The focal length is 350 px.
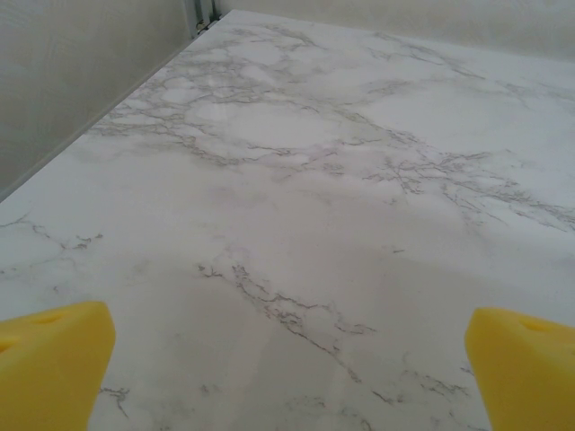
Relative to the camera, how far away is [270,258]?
0.195 meters

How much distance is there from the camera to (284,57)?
34.3cm

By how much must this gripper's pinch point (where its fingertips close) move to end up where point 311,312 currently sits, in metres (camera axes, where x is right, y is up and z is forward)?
(0.012, -0.019, 0.080)

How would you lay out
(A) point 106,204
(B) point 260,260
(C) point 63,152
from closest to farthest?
(B) point 260,260
(A) point 106,204
(C) point 63,152

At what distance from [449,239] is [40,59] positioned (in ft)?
1.104

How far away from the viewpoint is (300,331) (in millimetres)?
169

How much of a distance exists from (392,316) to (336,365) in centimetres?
3.8

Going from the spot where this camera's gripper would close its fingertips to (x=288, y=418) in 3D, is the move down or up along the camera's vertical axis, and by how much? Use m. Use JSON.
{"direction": "down", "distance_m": 0.055}

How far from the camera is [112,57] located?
0.346 meters

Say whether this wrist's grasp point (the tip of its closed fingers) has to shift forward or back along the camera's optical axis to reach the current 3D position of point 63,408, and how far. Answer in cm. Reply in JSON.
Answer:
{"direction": "back", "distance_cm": 1.9}

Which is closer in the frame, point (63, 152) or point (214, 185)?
point (214, 185)

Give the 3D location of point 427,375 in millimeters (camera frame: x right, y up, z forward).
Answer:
(63, -72, 156)

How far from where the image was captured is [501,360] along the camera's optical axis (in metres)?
0.079

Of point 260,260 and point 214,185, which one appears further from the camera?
point 214,185

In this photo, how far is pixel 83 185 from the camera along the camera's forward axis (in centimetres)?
23.2

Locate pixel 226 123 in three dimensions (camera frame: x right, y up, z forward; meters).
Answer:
(-0.046, 0.072, 0.274)

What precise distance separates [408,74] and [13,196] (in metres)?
0.328

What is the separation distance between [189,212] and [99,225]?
54mm

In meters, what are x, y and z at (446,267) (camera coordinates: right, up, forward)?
(0.088, -0.029, 0.191)

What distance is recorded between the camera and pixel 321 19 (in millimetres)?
408

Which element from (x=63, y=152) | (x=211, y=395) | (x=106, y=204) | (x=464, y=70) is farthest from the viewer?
(x=464, y=70)

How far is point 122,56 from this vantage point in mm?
358

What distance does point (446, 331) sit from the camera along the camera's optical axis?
6.63 inches

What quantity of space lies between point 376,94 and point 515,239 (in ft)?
0.533

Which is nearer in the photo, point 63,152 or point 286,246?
point 286,246

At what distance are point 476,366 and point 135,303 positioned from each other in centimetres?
15.4

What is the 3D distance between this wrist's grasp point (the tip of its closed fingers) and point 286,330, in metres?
0.078
